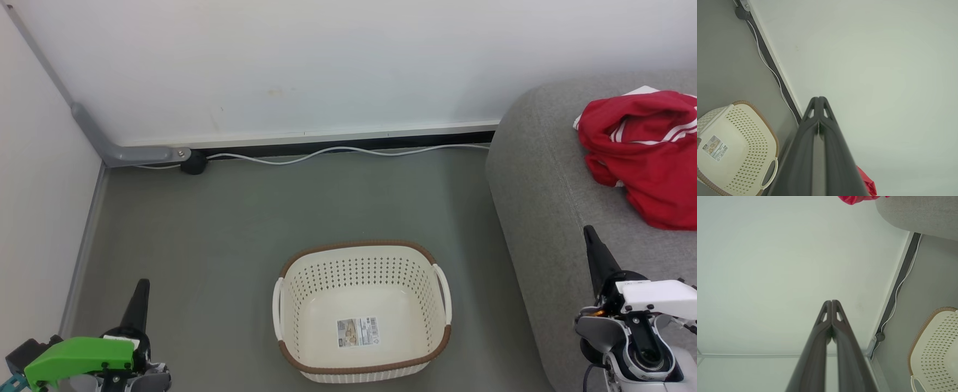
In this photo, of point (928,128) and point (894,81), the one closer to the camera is point (894,81).
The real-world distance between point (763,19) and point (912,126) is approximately 74.9 cm.
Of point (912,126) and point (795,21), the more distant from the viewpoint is point (912,126).
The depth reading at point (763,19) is 47.0 cm.
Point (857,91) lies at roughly 55.2 cm from the camera.
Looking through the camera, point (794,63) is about 53.7 cm away.
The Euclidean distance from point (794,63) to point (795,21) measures 15.6 cm.
